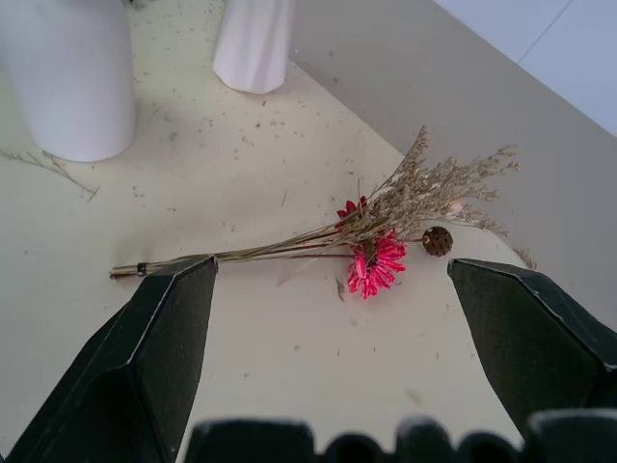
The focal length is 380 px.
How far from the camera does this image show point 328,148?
15.56 inches

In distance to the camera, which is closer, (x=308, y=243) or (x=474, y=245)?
(x=308, y=243)

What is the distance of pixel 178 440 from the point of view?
0.235 feet

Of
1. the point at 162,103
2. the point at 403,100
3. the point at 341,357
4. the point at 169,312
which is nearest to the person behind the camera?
the point at 169,312

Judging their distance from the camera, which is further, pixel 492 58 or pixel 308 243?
pixel 492 58

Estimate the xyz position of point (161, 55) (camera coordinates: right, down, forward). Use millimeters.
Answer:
(-147, -180, 388)

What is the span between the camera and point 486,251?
1.281 ft

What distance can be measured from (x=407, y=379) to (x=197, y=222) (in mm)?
202

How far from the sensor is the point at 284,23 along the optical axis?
0.351 metres

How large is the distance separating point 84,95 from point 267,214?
0.156 meters

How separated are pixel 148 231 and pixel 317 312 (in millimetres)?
140

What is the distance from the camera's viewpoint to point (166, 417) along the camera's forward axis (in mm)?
67

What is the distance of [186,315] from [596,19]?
2.292 ft

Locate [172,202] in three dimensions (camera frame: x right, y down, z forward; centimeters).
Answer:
(-10.5, -2.3, 30.1)

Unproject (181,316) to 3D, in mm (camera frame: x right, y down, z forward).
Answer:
(-25, 17, 77)

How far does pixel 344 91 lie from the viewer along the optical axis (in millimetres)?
458

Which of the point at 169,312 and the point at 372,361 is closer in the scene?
the point at 169,312

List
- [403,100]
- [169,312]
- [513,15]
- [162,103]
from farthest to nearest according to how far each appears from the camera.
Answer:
1. [513,15]
2. [403,100]
3. [162,103]
4. [169,312]

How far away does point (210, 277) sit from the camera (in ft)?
0.330

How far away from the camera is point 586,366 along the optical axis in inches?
2.35

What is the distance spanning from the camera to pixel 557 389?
65 millimetres

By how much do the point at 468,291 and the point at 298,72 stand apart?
16.06 inches

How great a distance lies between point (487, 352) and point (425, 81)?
0.524 m
